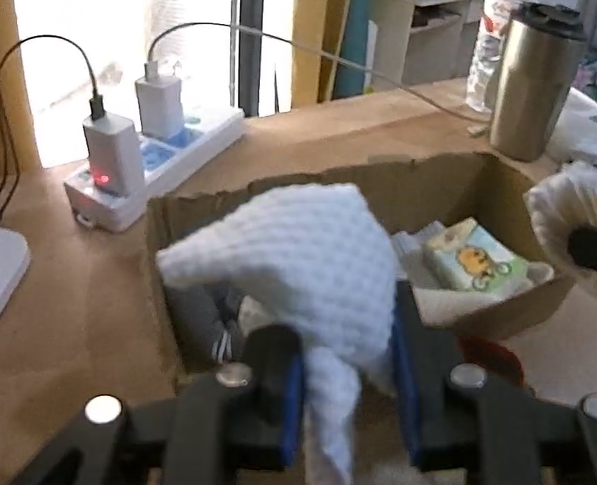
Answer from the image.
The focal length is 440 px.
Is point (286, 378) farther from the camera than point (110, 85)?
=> no
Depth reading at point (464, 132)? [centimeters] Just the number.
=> 47
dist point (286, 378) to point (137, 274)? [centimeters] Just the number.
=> 25
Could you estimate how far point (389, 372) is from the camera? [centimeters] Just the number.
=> 10
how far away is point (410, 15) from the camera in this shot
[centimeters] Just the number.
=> 113
